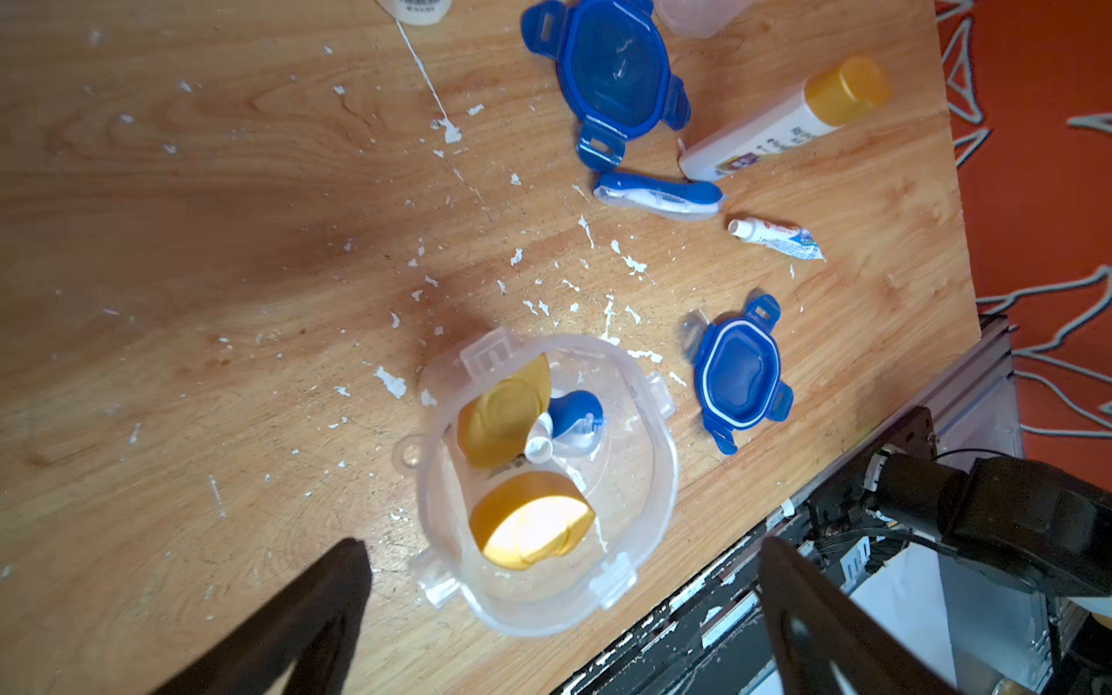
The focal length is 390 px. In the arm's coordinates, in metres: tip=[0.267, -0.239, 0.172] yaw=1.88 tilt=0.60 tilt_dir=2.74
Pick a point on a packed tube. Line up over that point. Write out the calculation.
Packed tube: pixel (539, 447)
Spot straight below the gripper: (521, 503)
Gap right in the picture ≈ 0.010 m
Gap up in the picture ≈ 0.014 m
Picture right, in the arm's axes = (cos(yaw), sin(yaw)) = (cos(1.88), sin(1.88)) = (-0.304, 0.953)
Picture up, in the arm's axes = (-sin(yaw), cos(yaw)) = (-0.953, -0.304)
Move = gap right × picture right + gap up × picture up = 0.010 × (-0.304, 0.953) + 0.014 × (-0.953, -0.304) = (-0.016, 0.005) m
New position = tip + move = (0.267, -0.239) + (-0.016, 0.005) = (0.251, -0.234) m
Length of the move = √((-0.016)² + 0.005²) = 0.017 m
Lined up before moving (within 0.02 m)? 0.017 < 0.02, so yes
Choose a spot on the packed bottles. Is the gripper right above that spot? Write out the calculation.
Packed bottles: pixel (529, 529)
Spot straight below the gripper: (521, 503)
Gap right in the picture ≈ 0.003 m
Gap up in the picture ≈ -0.008 m
Picture right, in the arm's axes = (cos(yaw), sin(yaw)) = (cos(1.88), sin(1.88)) = (-0.304, 0.953)
Picture up, in the arm's axes = (-sin(yaw), cos(yaw)) = (-0.953, -0.304)
Move = gap right × picture right + gap up × picture up = 0.003 × (-0.304, 0.953) + (-0.008) × (-0.953, -0.304) = (0.007, 0.005) m
New position = tip + move = (0.267, -0.239) + (0.007, 0.005) = (0.274, -0.234) m
Length of the move = √(0.007² + 0.005²) = 0.009 m
Lined up (within 0.02 m)? 0.009 < 0.02, so yes
